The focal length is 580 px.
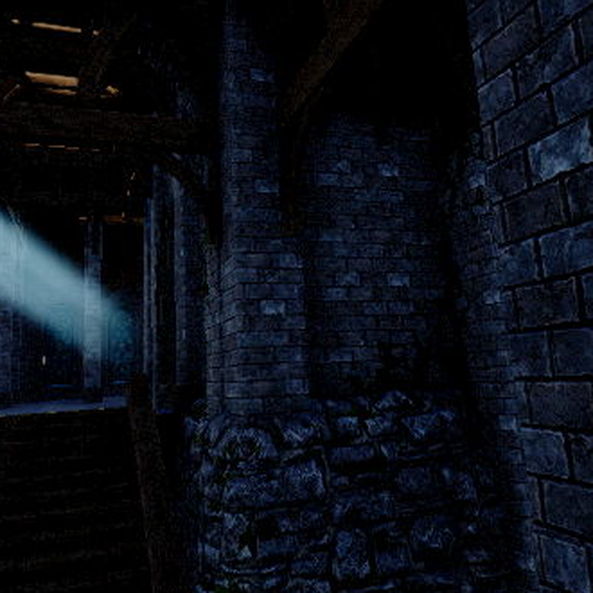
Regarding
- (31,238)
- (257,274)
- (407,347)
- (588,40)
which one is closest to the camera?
(588,40)

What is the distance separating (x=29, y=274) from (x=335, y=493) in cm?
2586

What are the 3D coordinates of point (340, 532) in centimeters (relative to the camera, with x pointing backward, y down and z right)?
(-639, 251, 47)

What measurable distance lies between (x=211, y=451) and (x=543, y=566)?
5.08 m

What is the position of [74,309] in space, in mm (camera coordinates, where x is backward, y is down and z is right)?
(-28602, 569, -11013)

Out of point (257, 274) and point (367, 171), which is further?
point (367, 171)

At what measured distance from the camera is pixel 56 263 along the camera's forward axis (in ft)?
94.6

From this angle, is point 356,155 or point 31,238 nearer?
point 356,155

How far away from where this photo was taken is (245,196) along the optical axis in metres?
6.87

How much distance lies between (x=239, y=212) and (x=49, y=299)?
24623mm

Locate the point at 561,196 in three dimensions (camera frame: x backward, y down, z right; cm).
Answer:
(-215, -38, 100)

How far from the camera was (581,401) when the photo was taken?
2.11m

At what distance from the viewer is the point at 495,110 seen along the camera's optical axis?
2.48 m

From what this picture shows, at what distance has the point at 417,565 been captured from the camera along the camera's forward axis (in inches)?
265

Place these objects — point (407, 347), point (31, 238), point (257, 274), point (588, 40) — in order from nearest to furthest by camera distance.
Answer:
point (588, 40)
point (257, 274)
point (407, 347)
point (31, 238)

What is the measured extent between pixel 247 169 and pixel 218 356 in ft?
8.07

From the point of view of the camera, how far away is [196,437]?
803 centimetres

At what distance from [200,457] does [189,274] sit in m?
3.96

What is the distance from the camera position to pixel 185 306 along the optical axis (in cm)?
1027

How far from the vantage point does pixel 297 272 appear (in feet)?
22.9

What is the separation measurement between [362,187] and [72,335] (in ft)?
81.1

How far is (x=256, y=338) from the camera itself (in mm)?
6677
